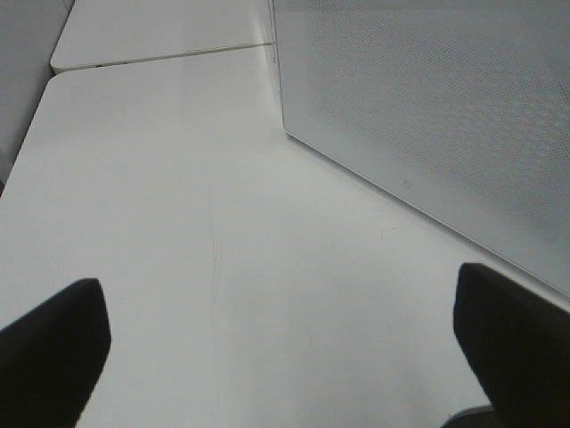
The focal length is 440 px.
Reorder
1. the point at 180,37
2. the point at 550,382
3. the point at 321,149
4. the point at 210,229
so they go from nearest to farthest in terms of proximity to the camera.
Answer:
1. the point at 550,382
2. the point at 210,229
3. the point at 321,149
4. the point at 180,37

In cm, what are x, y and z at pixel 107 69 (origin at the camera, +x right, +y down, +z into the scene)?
(-28.0, -20.0, 70.5)

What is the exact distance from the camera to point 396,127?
0.405 m

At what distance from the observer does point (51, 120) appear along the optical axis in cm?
62.8

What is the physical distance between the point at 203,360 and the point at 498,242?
0.932 ft

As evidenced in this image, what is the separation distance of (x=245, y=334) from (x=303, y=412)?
0.081 m

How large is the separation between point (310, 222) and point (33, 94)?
0.487 metres

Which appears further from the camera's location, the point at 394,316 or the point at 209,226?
the point at 209,226

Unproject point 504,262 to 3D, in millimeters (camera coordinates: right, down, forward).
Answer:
(206, 63, 412)

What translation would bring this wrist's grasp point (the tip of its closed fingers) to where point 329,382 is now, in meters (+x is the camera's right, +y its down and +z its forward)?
(0.037, 0.119, 0.233)

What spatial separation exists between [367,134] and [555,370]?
0.373 m

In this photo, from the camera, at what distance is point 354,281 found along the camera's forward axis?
0.412 meters

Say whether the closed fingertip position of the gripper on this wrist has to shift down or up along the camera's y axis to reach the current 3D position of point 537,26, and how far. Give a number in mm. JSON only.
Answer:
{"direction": "up", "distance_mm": 133}

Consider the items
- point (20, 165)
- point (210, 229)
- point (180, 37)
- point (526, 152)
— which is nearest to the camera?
point (526, 152)

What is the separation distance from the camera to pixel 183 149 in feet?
1.836

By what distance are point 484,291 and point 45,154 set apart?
59.8 centimetres

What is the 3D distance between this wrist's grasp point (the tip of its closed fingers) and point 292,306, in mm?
288

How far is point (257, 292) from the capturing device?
413 mm

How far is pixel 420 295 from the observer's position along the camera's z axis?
39.6 centimetres

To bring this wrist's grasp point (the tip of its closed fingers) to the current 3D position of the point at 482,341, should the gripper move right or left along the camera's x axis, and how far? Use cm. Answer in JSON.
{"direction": "right", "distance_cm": 4.9}

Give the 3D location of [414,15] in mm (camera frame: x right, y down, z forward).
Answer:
(96, -130, 323)

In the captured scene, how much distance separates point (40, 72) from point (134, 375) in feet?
1.778

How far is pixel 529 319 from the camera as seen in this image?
90mm

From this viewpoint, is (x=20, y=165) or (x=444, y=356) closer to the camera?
(x=444, y=356)

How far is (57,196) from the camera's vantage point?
525mm

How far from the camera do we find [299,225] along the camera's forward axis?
46.2cm
